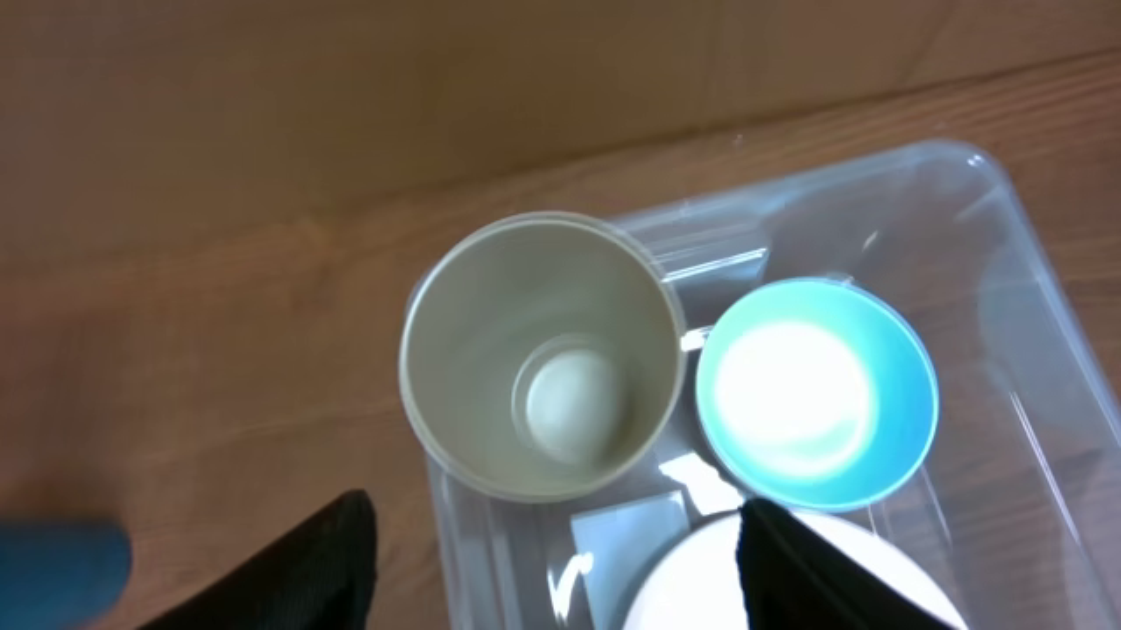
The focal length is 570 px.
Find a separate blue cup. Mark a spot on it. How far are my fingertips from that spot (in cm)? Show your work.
Where the fingertips would meet: at (557, 518), depth ≈ 9.5 cm
Separate blue cup: at (815, 370), depth ≈ 33.6 cm
Ahead = object depth - fingertip depth = 33.6 - 9.5 = 24.1 cm
Right of the fingertips ≈ 15.0 cm
Down from the fingertips ≈ -0.2 cm
Total distance = √(ahead² + right² + down²) = √(24.1² + 15.0² + (-0.2)²) = 28.4 cm
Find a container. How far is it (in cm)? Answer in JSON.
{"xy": [901, 219], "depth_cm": 28.4}
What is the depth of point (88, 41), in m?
0.261
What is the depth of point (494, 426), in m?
0.217
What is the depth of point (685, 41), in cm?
32.2
